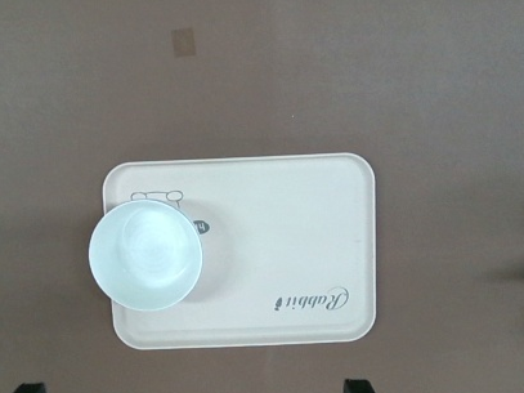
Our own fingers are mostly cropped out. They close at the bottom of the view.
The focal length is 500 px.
| end effector to the white bowl at x=146, y=246 axial | 39.7 cm. |
| TCP centering move for the tray at x=283, y=222 | Right by 7.2 cm and up by 0.3 cm. |
| the white bowl at x=146, y=246 side relative to gripper (left/right) | Left. |
| the tray at x=283, y=222 axial distance ahead of gripper | 41.0 cm. |
